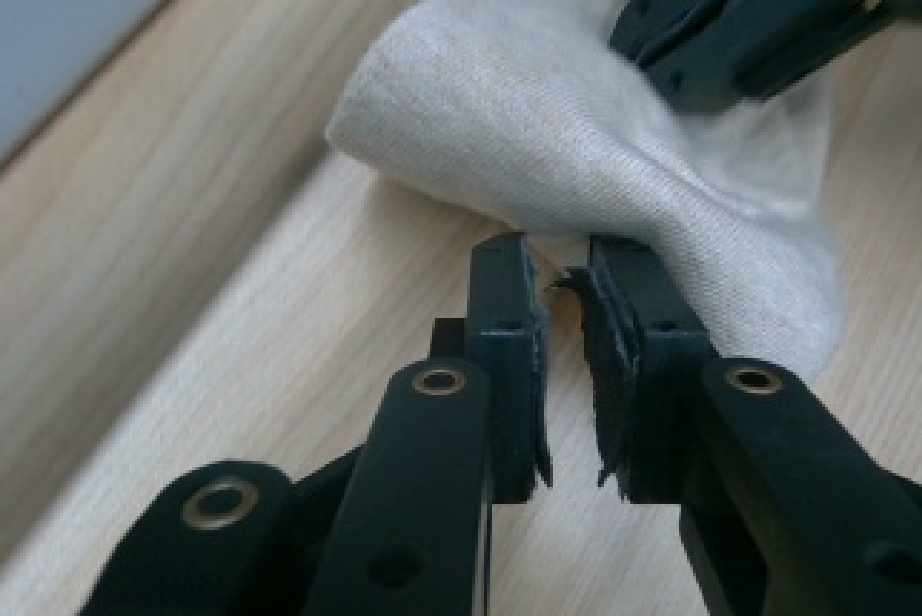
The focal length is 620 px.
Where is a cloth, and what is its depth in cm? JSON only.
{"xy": [496, 113], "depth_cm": 8.7}
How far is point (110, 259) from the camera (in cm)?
11.4
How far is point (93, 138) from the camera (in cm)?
11.8
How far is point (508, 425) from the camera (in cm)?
7.8
